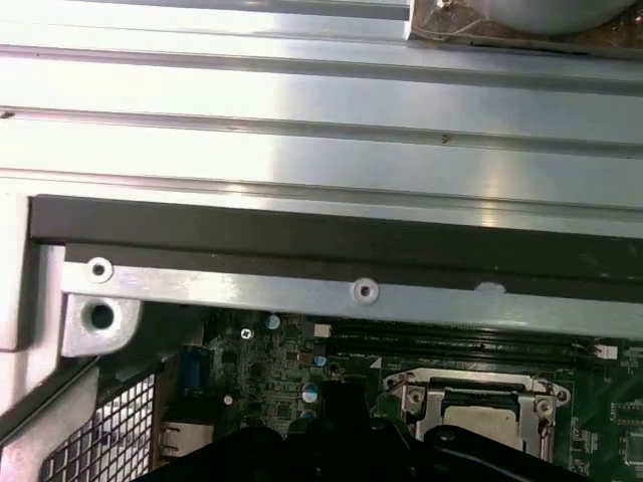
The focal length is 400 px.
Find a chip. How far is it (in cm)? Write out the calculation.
Pixel: (480, 420)
Edges: (448, 407), (517, 430)
Size in the image = √((517 - 448)² + (430 - 407)²) = 73 px
Actual size ≈ 3.9 cm
Distance = focal length · actual size / size in the image = 400 · 3.9 / 73 = 21.4 cm
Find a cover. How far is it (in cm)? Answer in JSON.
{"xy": [425, 400], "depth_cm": 21.5}
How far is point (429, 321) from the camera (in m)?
0.07
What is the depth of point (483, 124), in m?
0.25
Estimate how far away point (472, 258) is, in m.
0.07
